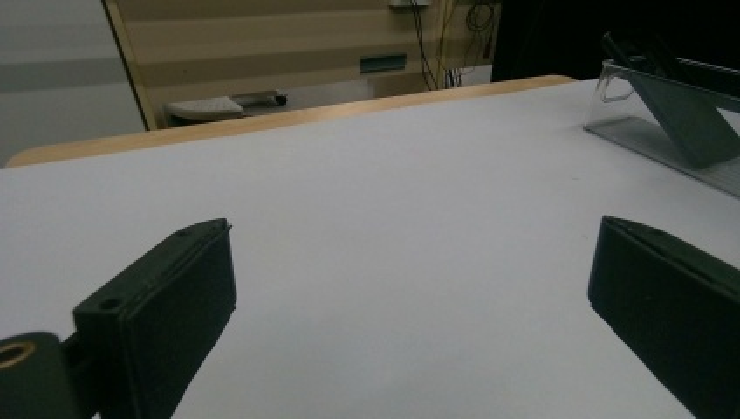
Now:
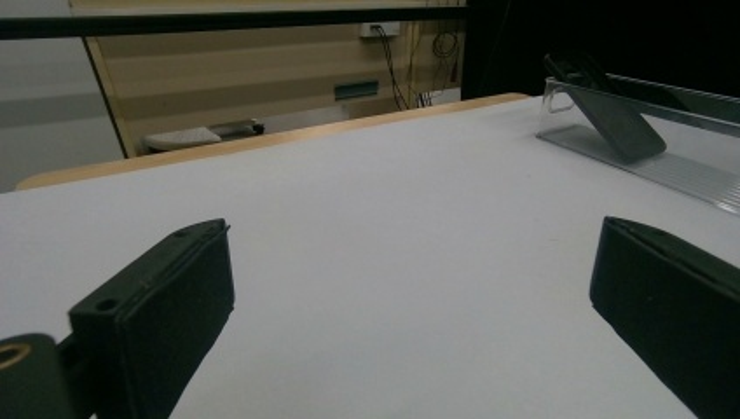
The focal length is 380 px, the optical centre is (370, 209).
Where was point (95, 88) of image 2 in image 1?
[114, 52]
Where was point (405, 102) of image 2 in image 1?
[434, 78]
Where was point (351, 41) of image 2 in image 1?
[380, 10]
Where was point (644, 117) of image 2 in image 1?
[721, 113]
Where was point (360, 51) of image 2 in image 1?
[389, 21]
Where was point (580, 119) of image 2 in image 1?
[638, 111]
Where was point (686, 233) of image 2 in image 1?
out of view
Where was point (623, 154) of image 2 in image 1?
[691, 156]
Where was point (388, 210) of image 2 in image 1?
[410, 211]
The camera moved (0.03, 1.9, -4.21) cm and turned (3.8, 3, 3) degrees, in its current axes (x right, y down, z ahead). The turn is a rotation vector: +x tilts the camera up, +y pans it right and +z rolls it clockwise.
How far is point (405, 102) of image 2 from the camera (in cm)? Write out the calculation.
Same point in image 1: (434, 78)
Lens distortion: small
Corrected for the turn = (434, 78) rotated by (-3.8, -3, -3) degrees = (407, 104)
Shift in x = 407 - 405 = 2 px, too small to triangulate
Depth ~ 179.6 cm
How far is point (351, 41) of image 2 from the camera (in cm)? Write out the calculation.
Same point in image 1: (380, 10)
Lens distortion: small
Corrected for the turn = (380, 10) rotated by (-3.8, -3, -3) degrees = (351, 41)
Shift in x = 351 - 351 = 0 px, too small to triangulate
Depth ~ 152.1 cm
